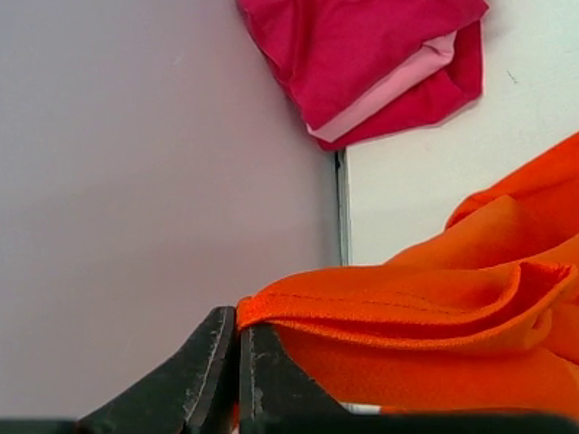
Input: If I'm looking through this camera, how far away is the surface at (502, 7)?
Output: Somewhere near 62.1 centimetres.
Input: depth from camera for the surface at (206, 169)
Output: I'd estimate 50.8 centimetres.
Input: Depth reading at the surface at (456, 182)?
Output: Somewhere near 60.9 centimetres.
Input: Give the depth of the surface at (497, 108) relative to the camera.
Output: The depth is 60.2 centimetres.
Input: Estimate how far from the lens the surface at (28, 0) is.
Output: 37.5 centimetres.
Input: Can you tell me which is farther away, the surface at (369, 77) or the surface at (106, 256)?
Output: I think the surface at (369, 77).
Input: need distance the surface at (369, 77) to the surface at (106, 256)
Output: 33.4 centimetres
